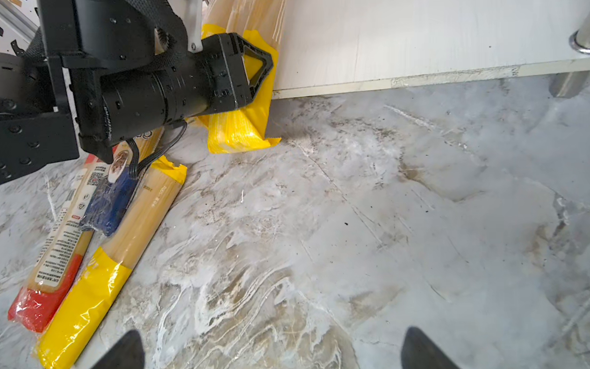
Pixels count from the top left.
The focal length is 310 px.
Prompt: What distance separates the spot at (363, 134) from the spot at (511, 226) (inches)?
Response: It comes to 7.0in.

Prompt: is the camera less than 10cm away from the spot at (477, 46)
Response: no

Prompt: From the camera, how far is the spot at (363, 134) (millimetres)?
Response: 409mm from the camera.

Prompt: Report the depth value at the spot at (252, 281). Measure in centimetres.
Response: 37.6cm from the camera.

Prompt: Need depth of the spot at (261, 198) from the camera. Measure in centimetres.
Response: I'd say 41.9cm.

